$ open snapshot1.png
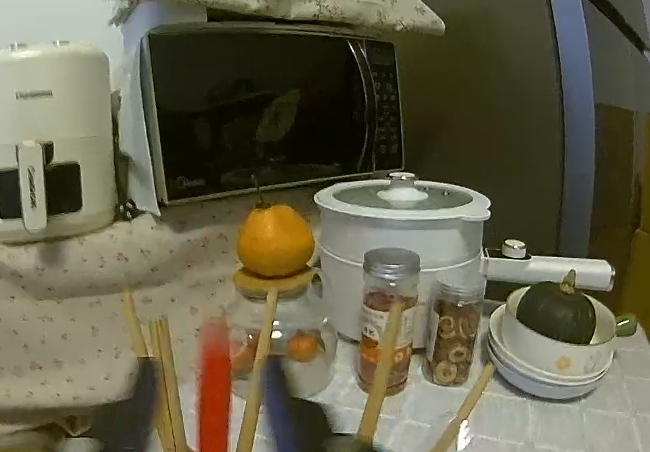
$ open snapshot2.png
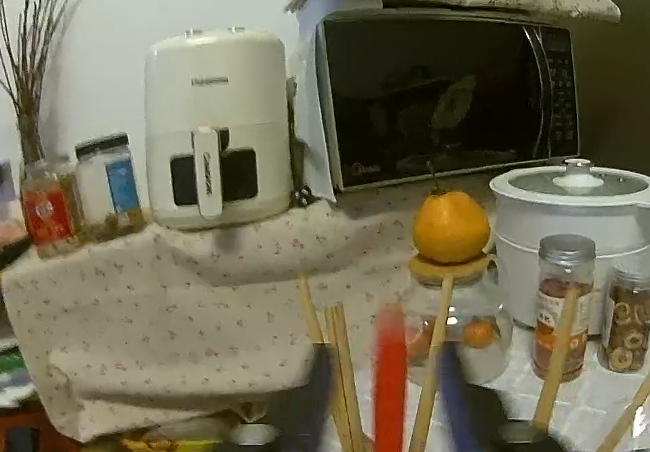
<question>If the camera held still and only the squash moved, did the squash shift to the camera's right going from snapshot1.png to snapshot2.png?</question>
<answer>Yes</answer>
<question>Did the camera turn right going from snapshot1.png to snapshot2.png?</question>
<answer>No</answer>
